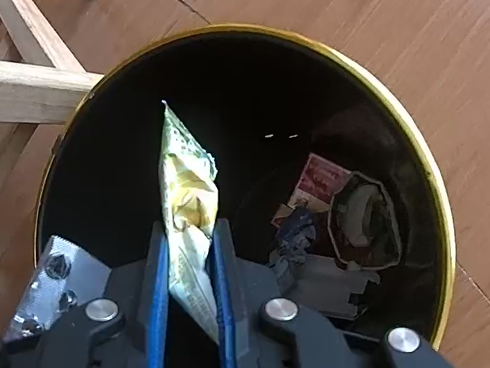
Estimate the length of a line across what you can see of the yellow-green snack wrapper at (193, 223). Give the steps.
True size ~ 1.6 cm
Opposite edges: (164, 224), (215, 223)
Apparent size = sqrt((215 - 164)**2 + (224 - 223)**2) = 51 px
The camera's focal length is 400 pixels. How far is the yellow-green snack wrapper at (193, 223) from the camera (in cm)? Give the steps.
Distance = focal length * true size / apparent size = 400 * 1.6 / 51 = 12.5 cm
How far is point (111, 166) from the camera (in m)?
0.287
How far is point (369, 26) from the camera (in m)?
0.430
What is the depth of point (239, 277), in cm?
9.0
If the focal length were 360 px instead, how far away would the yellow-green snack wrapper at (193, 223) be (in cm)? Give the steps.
Distance = focal length * true size / apparent size = 360 * 1.6 / 51 = 11.3 cm
